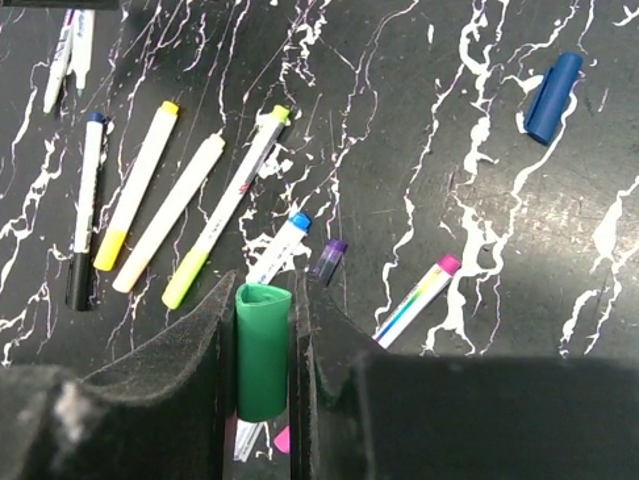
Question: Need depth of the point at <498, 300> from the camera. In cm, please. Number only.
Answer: 25.6

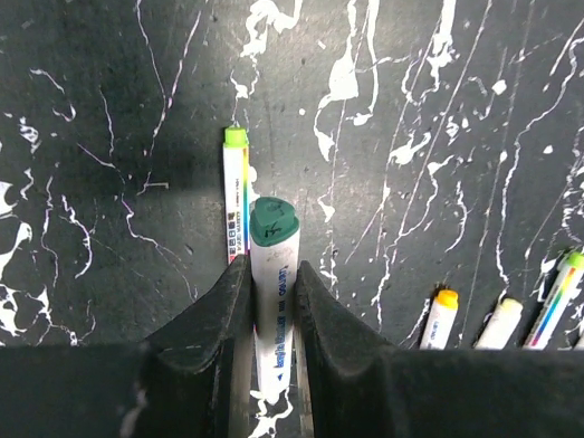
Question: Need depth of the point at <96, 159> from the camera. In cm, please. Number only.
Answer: 18.2

